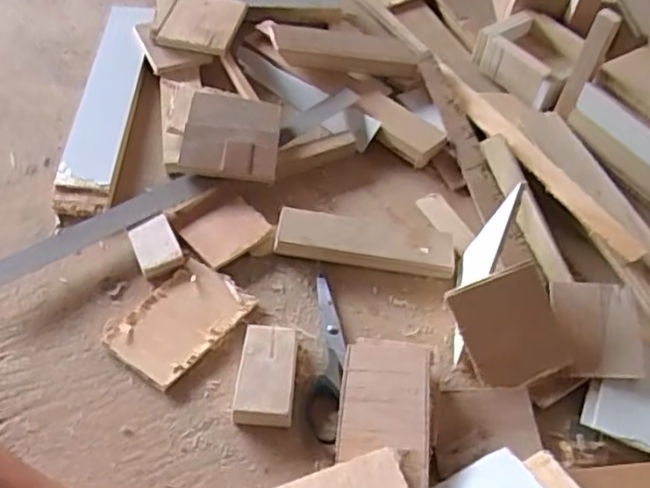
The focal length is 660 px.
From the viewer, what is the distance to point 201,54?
641mm

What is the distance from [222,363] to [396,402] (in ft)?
0.420

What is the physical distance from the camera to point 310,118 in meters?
0.617

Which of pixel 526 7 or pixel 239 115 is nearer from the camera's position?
pixel 239 115

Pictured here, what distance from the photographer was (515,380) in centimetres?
46.5

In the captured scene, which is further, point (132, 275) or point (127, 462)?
point (132, 275)

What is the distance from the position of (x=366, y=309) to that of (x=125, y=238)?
7.85 inches

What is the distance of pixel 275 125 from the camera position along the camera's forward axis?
56.4cm

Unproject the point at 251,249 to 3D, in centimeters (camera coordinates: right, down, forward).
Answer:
(-5.9, 0.5, 53.0)

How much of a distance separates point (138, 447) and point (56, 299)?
0.444 feet

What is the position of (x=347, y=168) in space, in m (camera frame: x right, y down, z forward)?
(0.020, -0.067, 0.594)

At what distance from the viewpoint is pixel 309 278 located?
0.523 m

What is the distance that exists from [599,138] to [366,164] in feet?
0.690

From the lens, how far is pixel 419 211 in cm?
57.0

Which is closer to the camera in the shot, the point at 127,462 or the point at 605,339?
the point at 127,462

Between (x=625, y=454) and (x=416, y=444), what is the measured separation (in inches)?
5.70

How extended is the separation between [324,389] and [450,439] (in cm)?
9.2

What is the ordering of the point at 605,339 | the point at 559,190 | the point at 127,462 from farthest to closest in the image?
the point at 559,190, the point at 605,339, the point at 127,462

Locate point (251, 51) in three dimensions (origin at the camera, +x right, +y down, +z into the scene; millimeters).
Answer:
(-73, -191, 658)

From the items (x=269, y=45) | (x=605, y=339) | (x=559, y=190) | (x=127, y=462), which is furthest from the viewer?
(x=269, y=45)

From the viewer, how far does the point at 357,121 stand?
0.606 metres

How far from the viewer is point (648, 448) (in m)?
0.441

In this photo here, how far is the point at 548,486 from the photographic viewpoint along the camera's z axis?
41.3 centimetres
